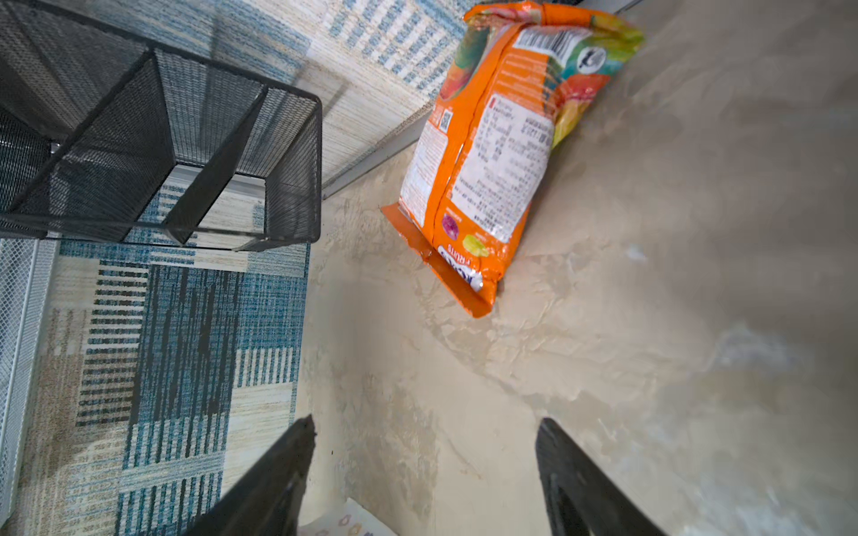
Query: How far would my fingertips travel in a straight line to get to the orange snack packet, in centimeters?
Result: 16.0 centimetres.
